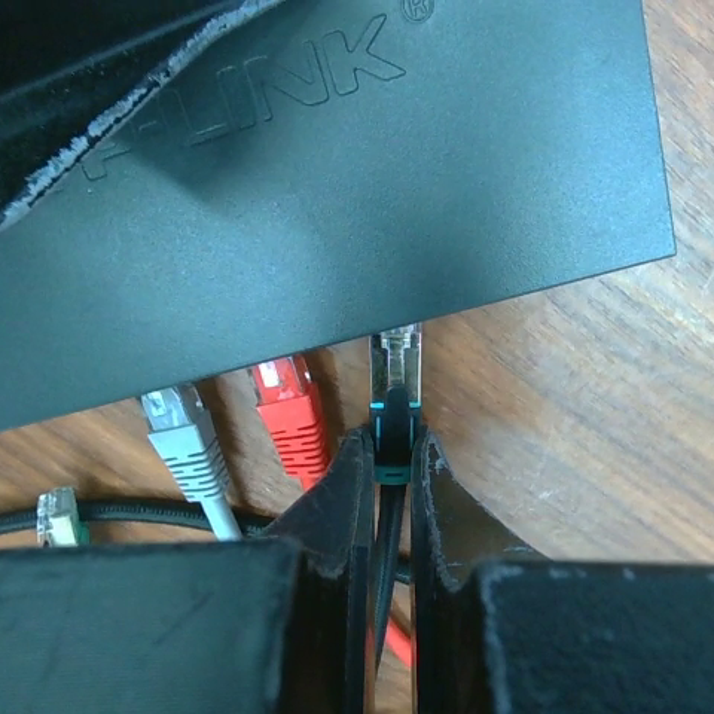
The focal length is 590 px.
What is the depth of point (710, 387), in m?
0.143
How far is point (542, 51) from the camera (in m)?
0.098
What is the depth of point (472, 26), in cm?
9.7
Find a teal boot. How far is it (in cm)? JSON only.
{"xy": [396, 415], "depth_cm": 13.4}
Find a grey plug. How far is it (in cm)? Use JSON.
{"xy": [180, 427], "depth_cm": 14.0}
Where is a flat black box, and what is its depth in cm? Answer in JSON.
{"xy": [314, 180], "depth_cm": 10.7}
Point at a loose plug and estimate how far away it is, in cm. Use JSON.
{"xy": [57, 515], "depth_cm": 15.8}
